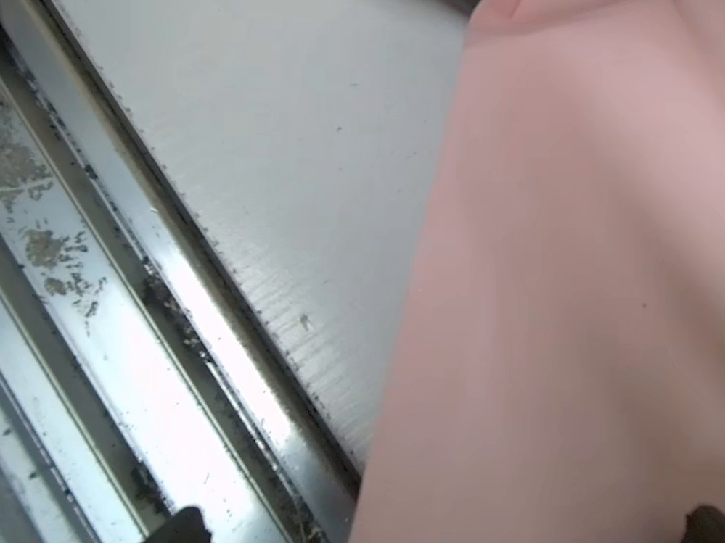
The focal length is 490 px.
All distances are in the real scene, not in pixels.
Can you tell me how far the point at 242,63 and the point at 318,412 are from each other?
4.16 inches

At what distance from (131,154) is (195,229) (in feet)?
0.100

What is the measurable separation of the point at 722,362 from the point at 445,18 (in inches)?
5.27

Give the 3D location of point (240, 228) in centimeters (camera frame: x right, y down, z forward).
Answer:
(-3.5, -1.3, 15.8)

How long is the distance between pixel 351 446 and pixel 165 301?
0.068 meters

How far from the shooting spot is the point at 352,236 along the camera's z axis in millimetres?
152

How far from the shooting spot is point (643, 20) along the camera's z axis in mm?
145

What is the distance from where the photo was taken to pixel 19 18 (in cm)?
17.3

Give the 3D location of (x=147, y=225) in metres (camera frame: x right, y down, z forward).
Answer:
(-0.062, -0.013, 0.159)

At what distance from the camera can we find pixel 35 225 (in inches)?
6.42

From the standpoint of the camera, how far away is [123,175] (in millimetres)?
162

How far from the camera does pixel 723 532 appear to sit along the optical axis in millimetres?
76

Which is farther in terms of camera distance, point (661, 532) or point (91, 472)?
point (91, 472)

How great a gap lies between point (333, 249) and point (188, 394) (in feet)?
0.184

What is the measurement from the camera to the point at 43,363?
0.156 m

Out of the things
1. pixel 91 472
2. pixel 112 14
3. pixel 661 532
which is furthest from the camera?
pixel 112 14

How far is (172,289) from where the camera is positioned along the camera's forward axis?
15.6 cm

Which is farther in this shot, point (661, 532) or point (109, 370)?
point (109, 370)

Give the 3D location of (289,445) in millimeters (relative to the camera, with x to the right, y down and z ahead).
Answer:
(-19, 46, 146)

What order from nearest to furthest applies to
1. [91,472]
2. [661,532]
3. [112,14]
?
[661,532] → [91,472] → [112,14]

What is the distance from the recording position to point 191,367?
0.152m

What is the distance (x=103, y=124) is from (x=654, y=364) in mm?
182

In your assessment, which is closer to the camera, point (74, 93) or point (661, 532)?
point (661, 532)
